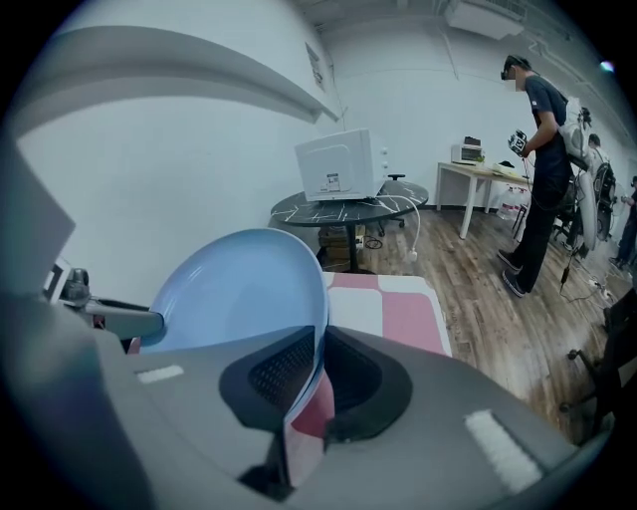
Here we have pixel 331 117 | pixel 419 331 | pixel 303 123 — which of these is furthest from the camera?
pixel 331 117

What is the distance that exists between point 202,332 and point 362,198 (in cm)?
61.3

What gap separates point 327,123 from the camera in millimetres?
1489

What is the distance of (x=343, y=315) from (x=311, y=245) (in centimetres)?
115.4

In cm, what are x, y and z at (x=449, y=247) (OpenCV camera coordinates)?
(128.0, -5.3, 122.1)

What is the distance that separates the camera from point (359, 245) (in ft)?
4.366

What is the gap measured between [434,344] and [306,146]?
2.107 ft

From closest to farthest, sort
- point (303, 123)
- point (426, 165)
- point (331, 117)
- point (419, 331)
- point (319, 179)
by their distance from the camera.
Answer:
point (419, 331)
point (319, 179)
point (303, 123)
point (331, 117)
point (426, 165)

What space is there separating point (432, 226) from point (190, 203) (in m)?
2.184

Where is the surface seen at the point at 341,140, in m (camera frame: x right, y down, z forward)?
(0.069, -0.372, 0.426)

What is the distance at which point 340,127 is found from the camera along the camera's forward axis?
170.9cm

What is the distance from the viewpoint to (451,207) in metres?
1.842

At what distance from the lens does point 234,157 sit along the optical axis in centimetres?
55.3

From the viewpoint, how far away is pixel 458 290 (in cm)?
83.8

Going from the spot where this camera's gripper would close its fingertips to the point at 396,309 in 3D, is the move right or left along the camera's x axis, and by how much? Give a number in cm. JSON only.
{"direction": "right", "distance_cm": 9.9}

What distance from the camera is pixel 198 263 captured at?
0.170 m

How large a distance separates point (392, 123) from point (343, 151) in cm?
195.5

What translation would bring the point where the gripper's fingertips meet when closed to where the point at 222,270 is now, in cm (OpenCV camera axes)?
(-11.8, -3.1, 6.2)

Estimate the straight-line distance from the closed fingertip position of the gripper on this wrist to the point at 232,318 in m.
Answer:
0.106

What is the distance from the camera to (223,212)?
54.3 centimetres

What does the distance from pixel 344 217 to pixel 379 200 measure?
0.612 feet

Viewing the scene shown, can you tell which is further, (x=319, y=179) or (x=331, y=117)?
(x=331, y=117)

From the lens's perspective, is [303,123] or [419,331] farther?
[303,123]

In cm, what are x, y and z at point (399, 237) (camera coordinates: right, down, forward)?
(86.4, -16.8, 152.8)

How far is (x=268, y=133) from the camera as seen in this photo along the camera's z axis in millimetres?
724

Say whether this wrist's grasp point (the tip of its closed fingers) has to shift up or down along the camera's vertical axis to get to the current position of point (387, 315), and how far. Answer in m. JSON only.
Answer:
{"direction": "down", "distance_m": 0.020}

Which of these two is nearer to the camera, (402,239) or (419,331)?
(419,331)
